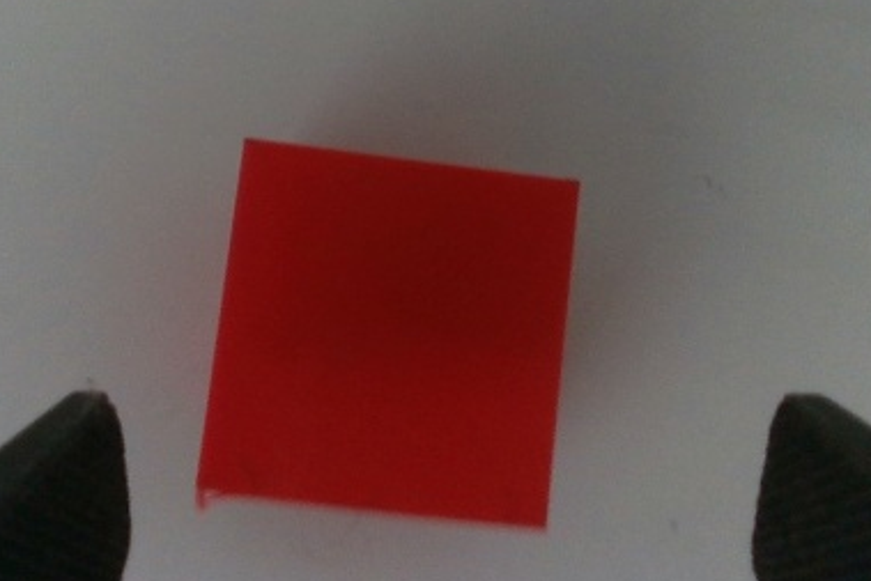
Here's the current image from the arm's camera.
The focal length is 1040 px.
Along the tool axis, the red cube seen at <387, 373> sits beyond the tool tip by 3.4 cm.
